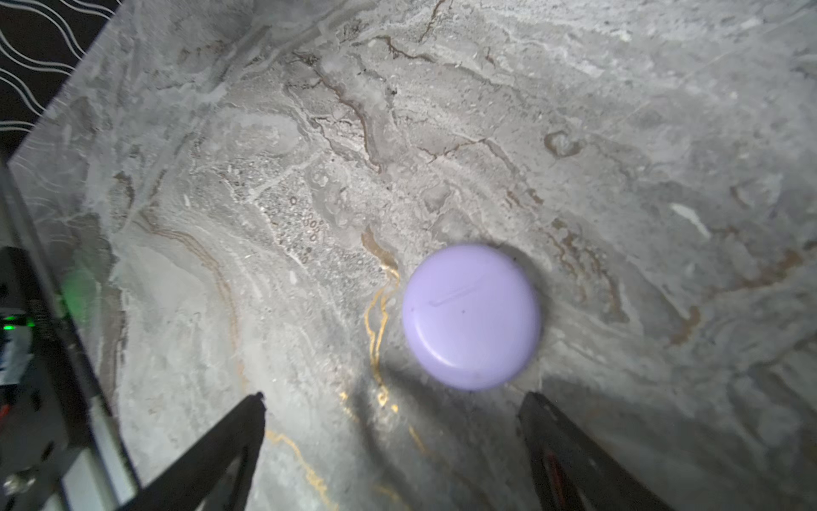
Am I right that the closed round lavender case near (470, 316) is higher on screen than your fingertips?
Yes
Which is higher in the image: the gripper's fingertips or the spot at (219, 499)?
The gripper's fingertips
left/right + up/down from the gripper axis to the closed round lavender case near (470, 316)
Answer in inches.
Right by 1.1 in, up by 0.9 in
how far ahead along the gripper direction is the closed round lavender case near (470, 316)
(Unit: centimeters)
1.6 cm
